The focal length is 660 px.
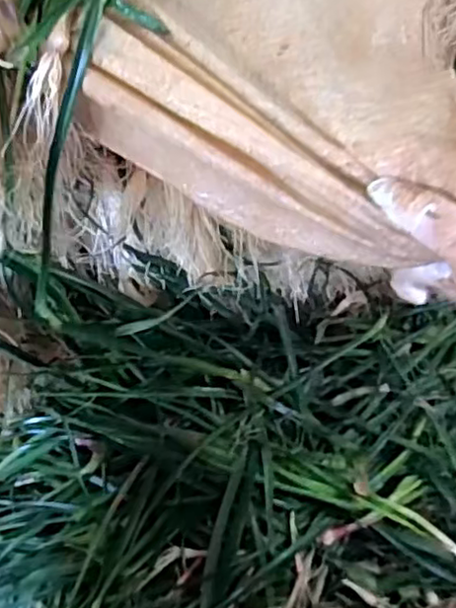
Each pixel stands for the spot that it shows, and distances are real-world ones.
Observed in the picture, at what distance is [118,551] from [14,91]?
16.49 inches

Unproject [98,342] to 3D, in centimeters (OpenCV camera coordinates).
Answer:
(-13.2, 3.9, 66.4)

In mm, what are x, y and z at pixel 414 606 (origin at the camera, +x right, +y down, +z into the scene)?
(182, 297, 711)

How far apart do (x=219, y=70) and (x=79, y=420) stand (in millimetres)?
395

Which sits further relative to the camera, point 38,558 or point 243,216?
point 38,558

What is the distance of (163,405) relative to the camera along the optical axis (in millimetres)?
671

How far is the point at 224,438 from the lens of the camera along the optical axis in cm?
64.3

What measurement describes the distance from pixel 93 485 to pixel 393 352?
13.20 inches

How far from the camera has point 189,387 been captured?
2.206 ft

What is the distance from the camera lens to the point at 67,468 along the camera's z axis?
66.7cm

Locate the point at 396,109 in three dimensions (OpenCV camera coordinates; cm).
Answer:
(8.7, -10.1, 33.8)

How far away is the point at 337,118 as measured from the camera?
337mm

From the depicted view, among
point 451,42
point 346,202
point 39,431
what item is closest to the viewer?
point 346,202

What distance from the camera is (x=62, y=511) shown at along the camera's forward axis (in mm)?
634

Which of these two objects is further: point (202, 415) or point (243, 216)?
point (202, 415)

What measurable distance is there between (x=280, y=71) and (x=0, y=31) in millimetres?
161

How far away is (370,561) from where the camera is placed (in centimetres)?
66.9

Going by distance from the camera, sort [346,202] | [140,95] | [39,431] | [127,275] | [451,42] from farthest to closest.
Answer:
[39,431] → [127,275] → [451,42] → [140,95] → [346,202]

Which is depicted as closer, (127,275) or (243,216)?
(243,216)

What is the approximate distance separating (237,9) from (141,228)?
0.645 feet

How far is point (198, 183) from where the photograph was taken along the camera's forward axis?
37.7 cm

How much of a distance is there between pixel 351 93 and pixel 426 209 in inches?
3.40

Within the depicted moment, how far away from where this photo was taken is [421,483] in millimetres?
708
